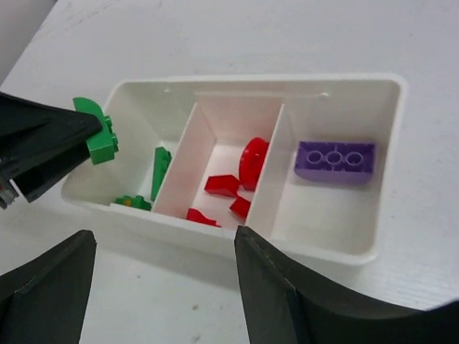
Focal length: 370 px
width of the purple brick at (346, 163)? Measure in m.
0.035
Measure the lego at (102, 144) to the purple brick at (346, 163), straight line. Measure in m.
0.202
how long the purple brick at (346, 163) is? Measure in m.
0.063
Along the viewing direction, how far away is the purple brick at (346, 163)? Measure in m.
0.309
